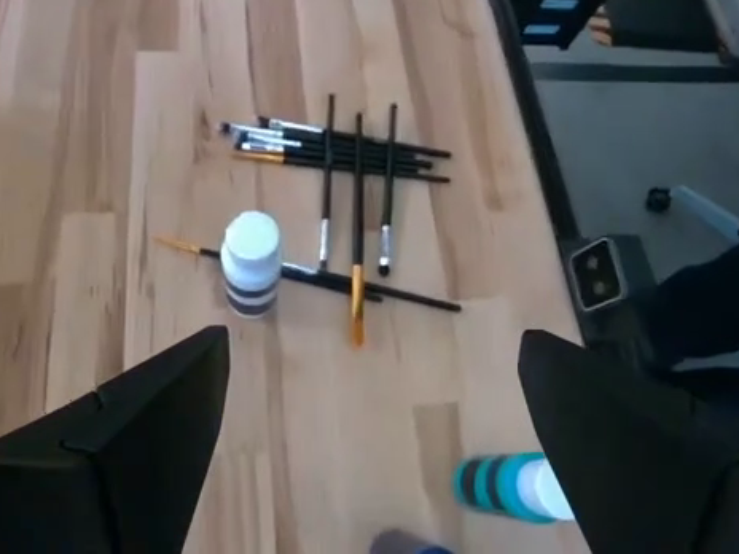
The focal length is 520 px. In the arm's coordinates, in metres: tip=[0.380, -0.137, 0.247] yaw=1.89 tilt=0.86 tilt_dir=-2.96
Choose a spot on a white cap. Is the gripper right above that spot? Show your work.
White cap: at (540, 491)
Spot straight below the gripper: (289, 483)
Offset right in the image ~ 0.108 m
Offset up in the image ~ -0.011 m
Image right, in the arm's axes = (cos(yaw), sin(yaw)) = (cos(1.89), sin(1.89)) = (-0.314, 0.949)
Image up, in the arm's axes = (-sin(yaw), cos(yaw)) = (-0.949, -0.314)
Move = offset right * image right + offset up * image up = 0.108 * (-0.314, 0.949) + (-0.011) * (-0.949, -0.314) = (-0.023, 0.106) m
Goal = tip + move = (0.380, -0.137) + (-0.023, 0.106) = (0.357, -0.031) m
Distance to move = sqrt((-0.023)**2 + 0.106**2) = 0.108 m
Lined up (within 0.02 m)? 0.108 >= 0.02, so no
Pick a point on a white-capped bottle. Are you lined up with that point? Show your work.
White-capped bottle: at (250, 250)
Spot straight below the gripper: (289, 483)
Offset right in the image ~ -0.031 m
Offset up in the image ~ 0.094 m
Image right, in the arm's axes = (cos(yaw), sin(yaw)) = (cos(1.89), sin(1.89)) = (-0.314, 0.949)
Image up, in the arm's axes = (-sin(yaw), cos(yaw)) = (-0.949, -0.314)
Move = offset right * image right + offset up * image up = -0.031 * (-0.314, 0.949) + 0.094 * (-0.949, -0.314) = (-0.079, -0.059) m
Goal = tip + move = (0.380, -0.137) + (-0.079, -0.059) = (0.301, -0.196) m
Distance to move = sqrt((-0.079)**2 + (-0.059)**2) = 0.099 m
Lined up (within 0.02 m)? 0.099 >= 0.02, so no
